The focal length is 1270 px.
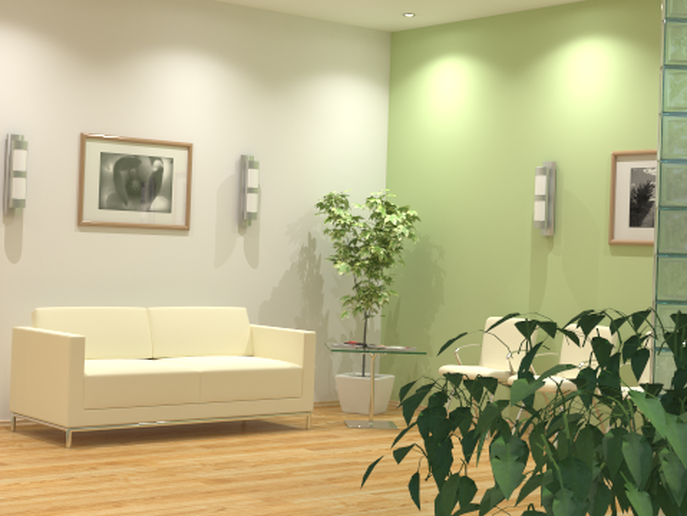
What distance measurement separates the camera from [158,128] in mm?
9921

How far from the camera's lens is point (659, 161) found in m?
5.47

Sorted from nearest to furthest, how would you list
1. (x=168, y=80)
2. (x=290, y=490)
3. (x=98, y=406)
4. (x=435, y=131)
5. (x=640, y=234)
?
(x=290, y=490), (x=98, y=406), (x=640, y=234), (x=168, y=80), (x=435, y=131)

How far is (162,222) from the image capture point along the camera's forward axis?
997 cm

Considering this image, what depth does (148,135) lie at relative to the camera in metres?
9.86

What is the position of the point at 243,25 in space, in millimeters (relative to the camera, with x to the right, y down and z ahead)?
(-827, -1919, 10418)

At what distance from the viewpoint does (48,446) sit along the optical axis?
8388 mm

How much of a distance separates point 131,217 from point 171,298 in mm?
743

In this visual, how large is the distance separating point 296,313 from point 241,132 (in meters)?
1.62

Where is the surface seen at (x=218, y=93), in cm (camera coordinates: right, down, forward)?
(-101, -133, 1028)

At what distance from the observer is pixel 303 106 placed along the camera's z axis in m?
10.8

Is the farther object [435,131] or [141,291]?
[435,131]

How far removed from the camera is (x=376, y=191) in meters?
11.4

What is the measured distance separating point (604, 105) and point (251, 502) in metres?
4.45

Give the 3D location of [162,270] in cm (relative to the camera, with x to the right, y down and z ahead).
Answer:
(-142, 10, 998)

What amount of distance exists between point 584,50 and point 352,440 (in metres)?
3.46

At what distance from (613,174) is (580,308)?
41.7 inches

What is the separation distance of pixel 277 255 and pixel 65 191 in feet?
6.73

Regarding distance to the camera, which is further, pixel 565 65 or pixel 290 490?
pixel 565 65

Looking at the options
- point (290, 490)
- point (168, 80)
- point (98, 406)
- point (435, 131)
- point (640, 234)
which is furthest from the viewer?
point (435, 131)

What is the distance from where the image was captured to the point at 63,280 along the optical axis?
9.43 m

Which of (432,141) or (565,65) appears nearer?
(565,65)

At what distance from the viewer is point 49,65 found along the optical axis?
9301 mm
